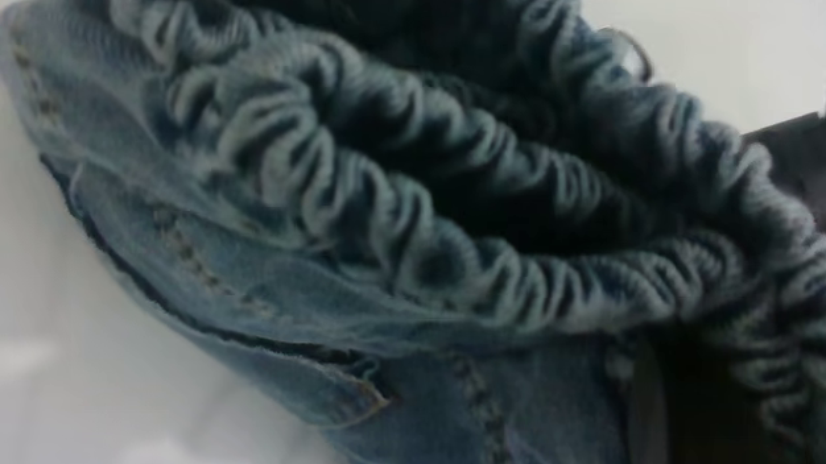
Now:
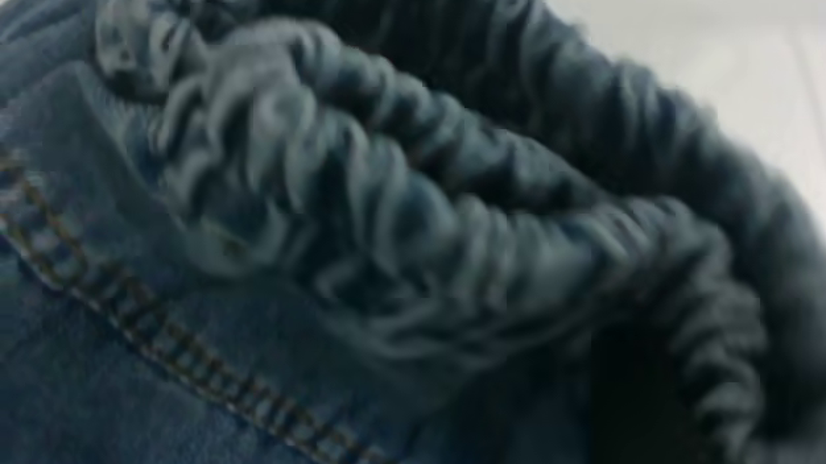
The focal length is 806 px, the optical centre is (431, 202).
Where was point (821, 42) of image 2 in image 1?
[726, 120]
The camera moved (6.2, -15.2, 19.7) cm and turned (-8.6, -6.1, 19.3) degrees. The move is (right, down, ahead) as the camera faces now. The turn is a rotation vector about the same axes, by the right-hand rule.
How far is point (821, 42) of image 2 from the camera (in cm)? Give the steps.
Same point in image 1: (726, 120)
Lens distortion: small
Without the rotation = (726, 120) rotated by (8.6, 6.1, -19.3) degrees = (770, -127)
Disparity in y = -127 − 42 = -169 px
Pixels from centre = -127 − 202 = -329 px
Depth = (focal length × move down − pixels from centre × move ahead) ÷ disparity = (806 × (-15.2) − (-329) × 19.7) ÷ (-169) = (-12251.2 − (-6481.3)) ÷ (-169) = -5769.9 ÷ (-169) = 34.1 cm
